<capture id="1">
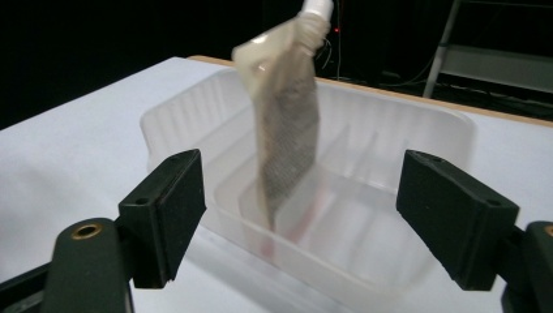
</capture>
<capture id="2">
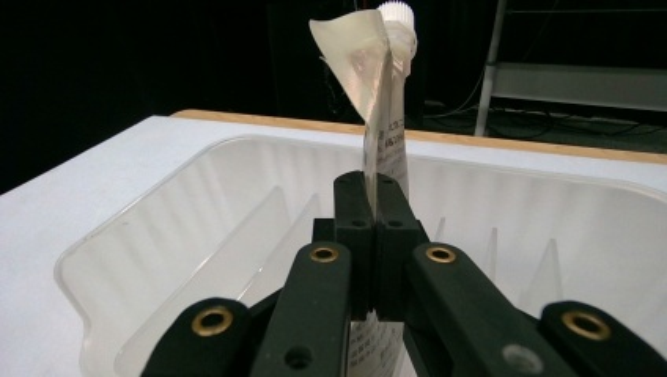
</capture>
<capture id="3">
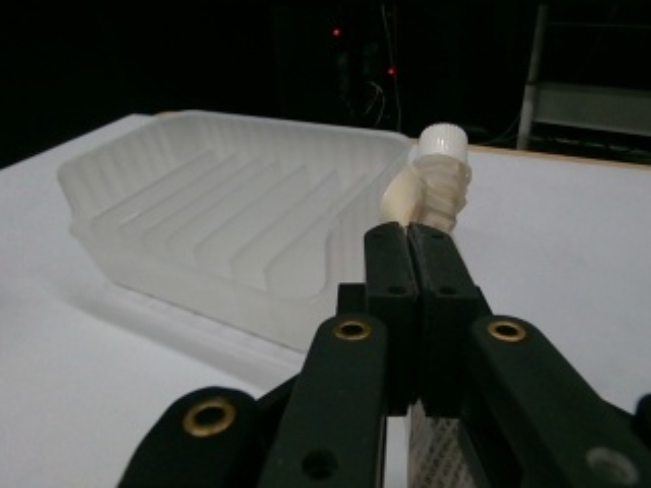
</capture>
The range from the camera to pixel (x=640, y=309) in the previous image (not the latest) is 0.138 meters.
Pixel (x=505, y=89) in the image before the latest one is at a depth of 1.492 meters.
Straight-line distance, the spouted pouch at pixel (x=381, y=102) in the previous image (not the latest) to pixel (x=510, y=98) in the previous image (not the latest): 1.668 meters.
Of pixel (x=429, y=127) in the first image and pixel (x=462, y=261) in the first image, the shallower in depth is pixel (x=462, y=261) in the first image.
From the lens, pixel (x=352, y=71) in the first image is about 1.858 meters away.
